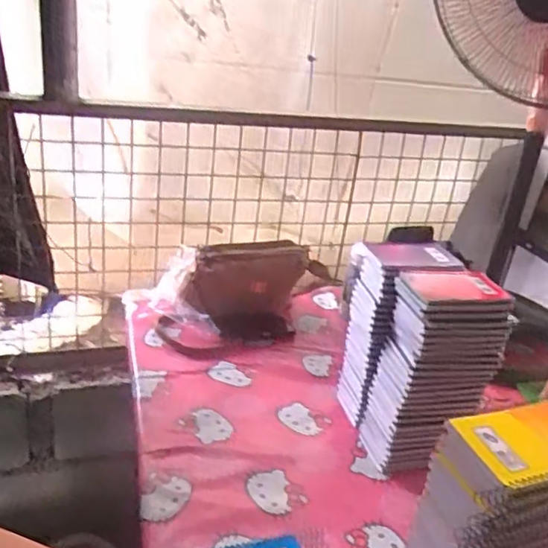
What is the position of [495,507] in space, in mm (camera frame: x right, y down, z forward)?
(171, 180, 446)

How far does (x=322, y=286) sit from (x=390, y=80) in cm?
154.6

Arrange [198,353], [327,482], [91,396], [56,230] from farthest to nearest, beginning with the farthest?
[91,396]
[56,230]
[198,353]
[327,482]

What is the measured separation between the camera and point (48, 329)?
123.1 cm

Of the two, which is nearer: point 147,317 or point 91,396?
point 147,317

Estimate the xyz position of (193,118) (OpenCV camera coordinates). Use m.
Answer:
(-0.157, -0.302, 1.126)

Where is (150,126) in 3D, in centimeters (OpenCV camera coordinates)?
(-23.8, -28.4, 111.2)

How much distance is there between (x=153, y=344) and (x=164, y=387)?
134 mm

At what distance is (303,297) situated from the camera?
1305mm

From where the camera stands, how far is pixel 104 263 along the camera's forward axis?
1.215 meters

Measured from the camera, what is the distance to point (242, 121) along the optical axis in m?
1.165

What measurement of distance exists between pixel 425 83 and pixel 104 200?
6.011ft

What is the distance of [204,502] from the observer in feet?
2.468

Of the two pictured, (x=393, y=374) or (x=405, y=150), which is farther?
(x=405, y=150)

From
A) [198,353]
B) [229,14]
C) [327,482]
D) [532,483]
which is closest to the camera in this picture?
[532,483]

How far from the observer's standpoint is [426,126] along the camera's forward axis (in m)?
1.311

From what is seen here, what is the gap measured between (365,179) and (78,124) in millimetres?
621

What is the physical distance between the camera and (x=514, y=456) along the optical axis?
1.576ft

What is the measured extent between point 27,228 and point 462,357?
33.11 inches

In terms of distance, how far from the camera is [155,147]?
3.728 feet

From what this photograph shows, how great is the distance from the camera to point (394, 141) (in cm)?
129.7

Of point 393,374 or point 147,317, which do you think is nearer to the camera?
point 393,374

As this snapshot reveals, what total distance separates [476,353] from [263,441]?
1.107 feet
